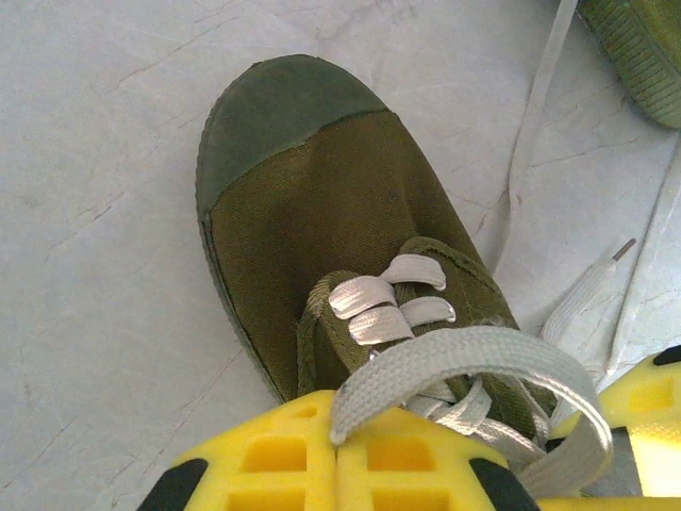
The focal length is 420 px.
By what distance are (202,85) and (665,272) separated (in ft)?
0.884

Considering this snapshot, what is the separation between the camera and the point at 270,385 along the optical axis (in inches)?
5.76

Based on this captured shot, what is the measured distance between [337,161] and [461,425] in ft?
0.322

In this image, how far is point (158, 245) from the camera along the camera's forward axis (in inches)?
6.81

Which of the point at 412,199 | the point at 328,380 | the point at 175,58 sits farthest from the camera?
the point at 175,58

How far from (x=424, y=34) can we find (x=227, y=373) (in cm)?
20.3

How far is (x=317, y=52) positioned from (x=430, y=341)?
0.605 feet

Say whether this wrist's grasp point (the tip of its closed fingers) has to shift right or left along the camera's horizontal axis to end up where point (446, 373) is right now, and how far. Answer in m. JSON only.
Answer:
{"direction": "right", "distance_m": 0.017}

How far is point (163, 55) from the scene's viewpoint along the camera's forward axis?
190 millimetres

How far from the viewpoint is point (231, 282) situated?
145 mm

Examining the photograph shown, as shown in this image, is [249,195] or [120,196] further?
[120,196]

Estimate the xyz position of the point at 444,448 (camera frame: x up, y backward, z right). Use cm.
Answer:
(-3.1, -6.6, 1.8)

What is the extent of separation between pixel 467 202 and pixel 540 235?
0.045 metres

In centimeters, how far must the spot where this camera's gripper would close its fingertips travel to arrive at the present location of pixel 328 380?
4.0

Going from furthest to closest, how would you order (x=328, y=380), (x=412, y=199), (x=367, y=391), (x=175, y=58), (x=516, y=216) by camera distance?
(x=516, y=216)
(x=175, y=58)
(x=412, y=199)
(x=328, y=380)
(x=367, y=391)

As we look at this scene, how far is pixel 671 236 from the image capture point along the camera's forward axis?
0.800 ft

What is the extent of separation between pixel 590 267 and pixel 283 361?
0.179m

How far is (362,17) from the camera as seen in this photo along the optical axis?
0.728ft

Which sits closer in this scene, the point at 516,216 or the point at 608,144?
the point at 516,216

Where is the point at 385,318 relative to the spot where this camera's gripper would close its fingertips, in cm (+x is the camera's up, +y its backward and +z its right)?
(1.7, -3.0, 1.4)

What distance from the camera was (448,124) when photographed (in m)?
0.221

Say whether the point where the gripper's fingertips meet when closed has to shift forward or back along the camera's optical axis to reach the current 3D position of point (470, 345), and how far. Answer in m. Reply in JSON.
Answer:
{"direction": "back", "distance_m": 0.022}

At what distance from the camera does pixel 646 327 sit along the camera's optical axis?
226 mm

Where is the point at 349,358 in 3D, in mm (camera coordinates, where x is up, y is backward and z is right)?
(-30, -125, 5)

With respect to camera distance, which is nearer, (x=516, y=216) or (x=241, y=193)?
(x=241, y=193)

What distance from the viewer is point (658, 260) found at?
23.8 centimetres

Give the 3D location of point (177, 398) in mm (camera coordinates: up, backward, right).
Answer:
(-56, -163, -62)
